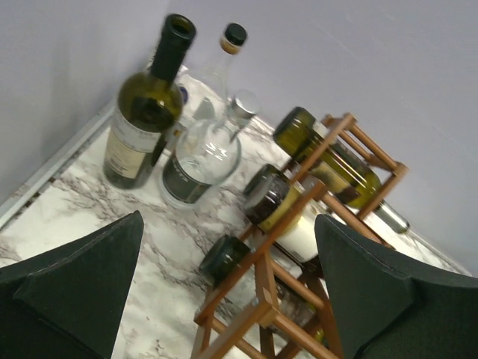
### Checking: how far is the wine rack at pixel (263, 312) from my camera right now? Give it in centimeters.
That's 24.3 cm.

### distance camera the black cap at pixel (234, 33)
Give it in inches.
I'd estimate 13.8 in.

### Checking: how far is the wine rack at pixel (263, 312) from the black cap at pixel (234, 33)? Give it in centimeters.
Approximately 30.8 cm.

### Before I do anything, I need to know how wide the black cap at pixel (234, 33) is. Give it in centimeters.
Approximately 2.6 cm.

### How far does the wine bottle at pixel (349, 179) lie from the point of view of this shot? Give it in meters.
The depth is 0.476 m.

